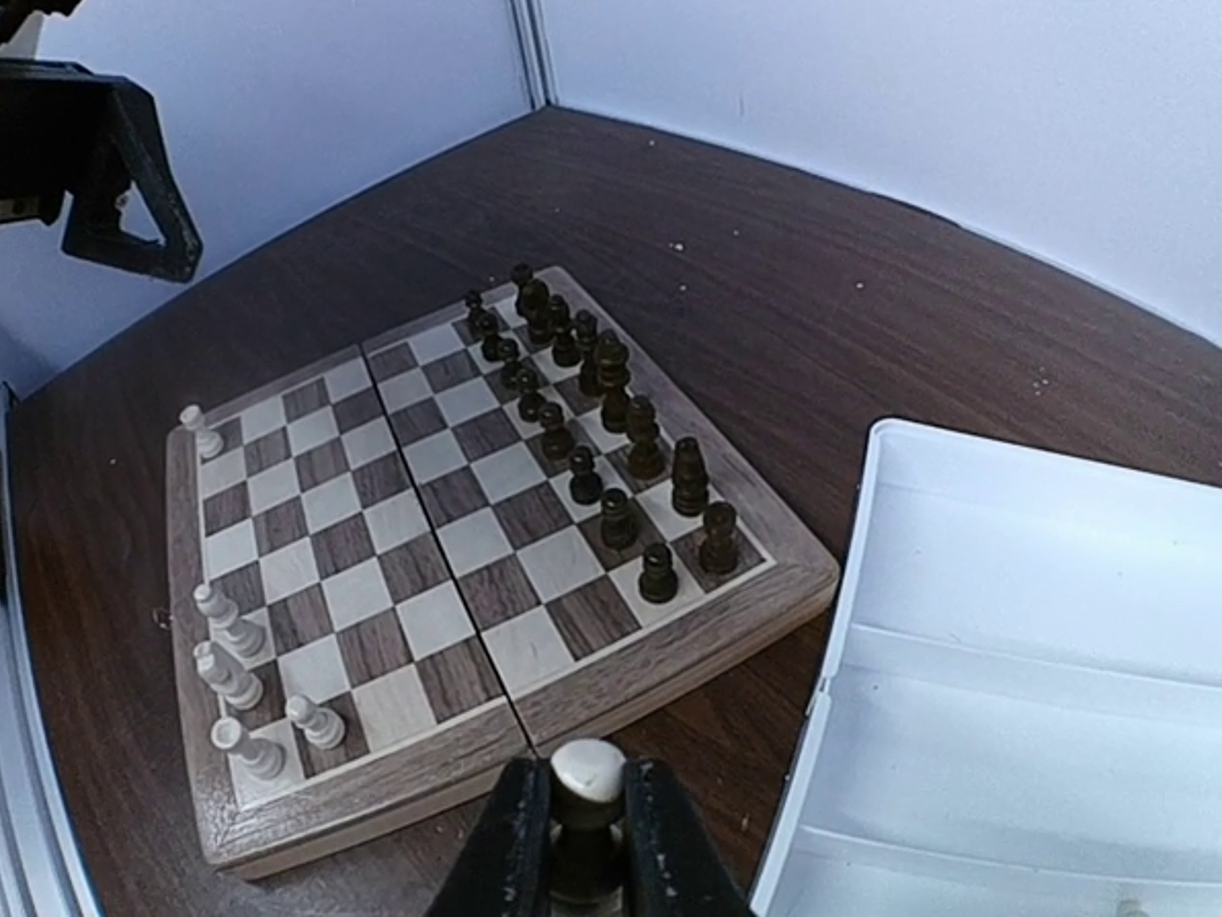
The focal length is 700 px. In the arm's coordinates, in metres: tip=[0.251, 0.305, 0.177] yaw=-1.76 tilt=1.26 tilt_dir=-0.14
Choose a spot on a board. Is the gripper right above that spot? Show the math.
Board: at (382, 511)
Where the gripper would land: (587, 792)
Gap right in the image ≈ -0.118 m
Gap up in the image ≈ 0.182 m
Image right, in the arm's axes = (cos(yaw), sin(yaw)) = (cos(-1.76), sin(-1.76)) = (-0.188, -0.982)
Image up, in the arm's axes = (-sin(yaw), cos(yaw)) = (0.982, -0.188)
Move = gap right × image right + gap up × image up = -0.118 × (-0.188, -0.982) + 0.182 × (0.982, -0.188) = (0.201, 0.082) m
Target = tip + move = (0.251, 0.305) + (0.201, 0.082) = (0.452, 0.387) m
Length of the move = √(0.201² + 0.082²) = 0.217 m
Lined up (within 0.02 m)? 0.217 ≥ 0.02, so no
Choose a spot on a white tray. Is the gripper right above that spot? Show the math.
White tray: at (1009, 751)
Where the gripper would land: (587, 792)
Gap right in the image ≈ 0.144 m
Gap up in the image ≈ 0.040 m
Image right, in the arm's axes = (cos(yaw), sin(yaw)) = (cos(-1.76), sin(-1.76)) = (-0.188, -0.982)
Image up, in the arm's axes = (-sin(yaw), cos(yaw)) = (0.982, -0.188)
Move = gap right × image right + gap up × image up = 0.144 × (-0.188, -0.982) + 0.040 × (0.982, -0.188) = (0.012, -0.149) m
Target = tip + move = (0.251, 0.305) + (0.012, -0.149) = (0.263, 0.156) m
Length of the move = √(0.012² + (-0.149)²) = 0.149 m
Lined up (within 0.02 m)? 0.149 ≥ 0.02, so no
